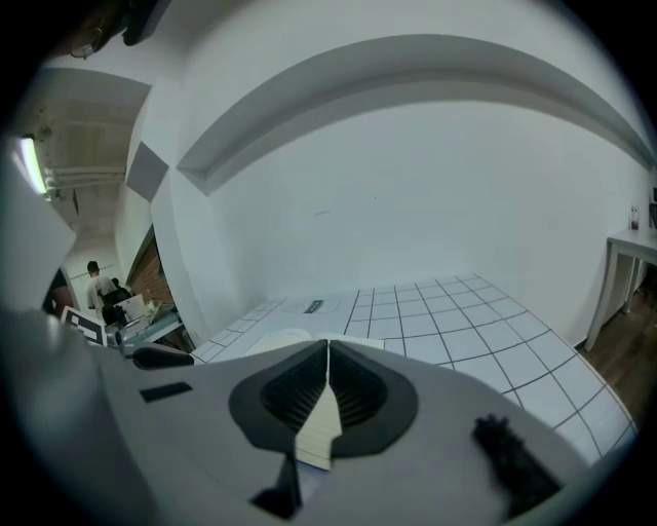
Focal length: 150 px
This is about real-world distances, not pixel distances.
How far off is the spot at column 294, row 147 from the spot at column 220, row 178?
Approximately 40.6 cm
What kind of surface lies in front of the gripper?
White tiles with dark grid lines
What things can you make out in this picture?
There is a black gripper, a white tiled surface, a white wall, a table on the right, and a person near a cluttered desk in the background.
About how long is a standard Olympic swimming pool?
50 metres
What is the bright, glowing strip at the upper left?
It is a light fixture that is switched on.
The spot at column 266, row 250 to the point at pixel column 275, row 342, how far?
Approximately 38.2 cm
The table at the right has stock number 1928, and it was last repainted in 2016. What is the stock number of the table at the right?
1928
For the spot at column 300, row 288 and the spot at column 302, row 310, whose distance to the camera is larger?
The spot at column 300, row 288
